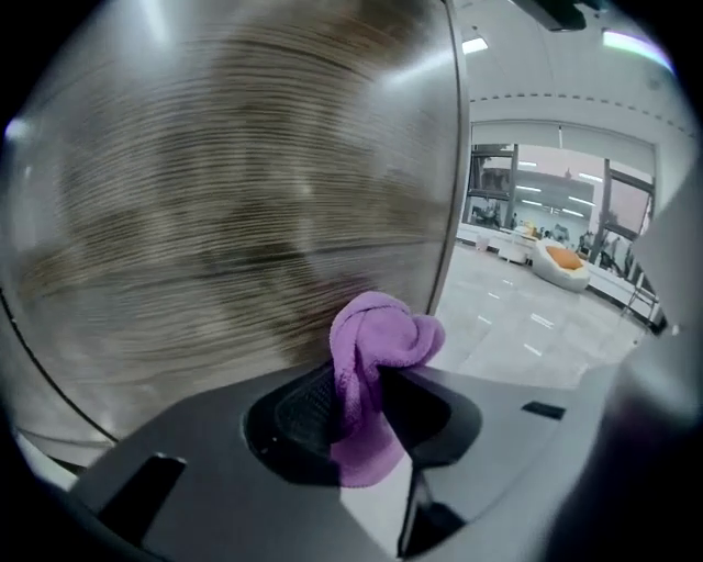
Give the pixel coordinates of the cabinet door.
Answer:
(221, 210)

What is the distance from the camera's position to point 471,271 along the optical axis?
135.2 centimetres

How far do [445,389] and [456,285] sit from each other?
1178 mm

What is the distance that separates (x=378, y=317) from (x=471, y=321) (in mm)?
814

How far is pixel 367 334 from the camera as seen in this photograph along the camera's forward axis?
91 mm

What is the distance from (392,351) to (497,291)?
4.509ft

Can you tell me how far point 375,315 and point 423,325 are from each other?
3.1 cm

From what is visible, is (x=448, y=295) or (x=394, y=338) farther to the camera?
(x=448, y=295)

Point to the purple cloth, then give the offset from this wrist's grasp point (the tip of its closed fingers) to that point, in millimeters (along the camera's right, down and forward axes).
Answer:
(381, 335), offset (8, -22, -20)

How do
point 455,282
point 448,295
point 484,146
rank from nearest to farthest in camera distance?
point 448,295 → point 455,282 → point 484,146

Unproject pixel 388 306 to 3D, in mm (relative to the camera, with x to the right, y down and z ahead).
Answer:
(21, 16, 99)

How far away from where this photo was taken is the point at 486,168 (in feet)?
7.832

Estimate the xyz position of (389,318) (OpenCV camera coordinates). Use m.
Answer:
(0.021, 0.023, 0.095)

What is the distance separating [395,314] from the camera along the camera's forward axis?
0.096 metres

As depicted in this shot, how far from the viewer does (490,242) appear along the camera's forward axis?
8.212ft

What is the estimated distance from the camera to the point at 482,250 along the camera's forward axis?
2479 millimetres

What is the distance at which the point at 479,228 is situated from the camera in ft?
8.906

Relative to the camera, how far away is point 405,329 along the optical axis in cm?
9.2

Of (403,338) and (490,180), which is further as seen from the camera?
(490,180)
